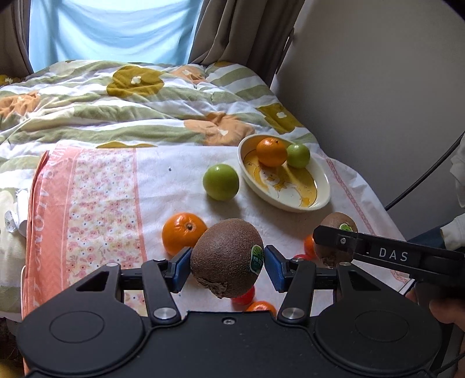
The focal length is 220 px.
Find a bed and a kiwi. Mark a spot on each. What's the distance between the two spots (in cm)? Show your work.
Bed: pixel (116, 87), depth ≈ 75.8 cm
Kiwi: pixel (225, 257), depth ≈ 12.5 cm
Difference across the image ≈ 72.4 cm
Depth difference = 75.8 - 12.5 = 63.3 cm
Distance = sqrt(difference across the image^2 + depth difference^2) = sqrt(72.4^2 + 63.3^2) = 96.2 cm
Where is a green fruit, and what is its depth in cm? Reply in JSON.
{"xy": [298, 155], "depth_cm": 42.4}
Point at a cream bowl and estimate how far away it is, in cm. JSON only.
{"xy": [320, 200], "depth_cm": 39.3}
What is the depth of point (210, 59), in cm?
111.8
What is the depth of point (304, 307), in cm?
6.4
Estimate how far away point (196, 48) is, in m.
1.101
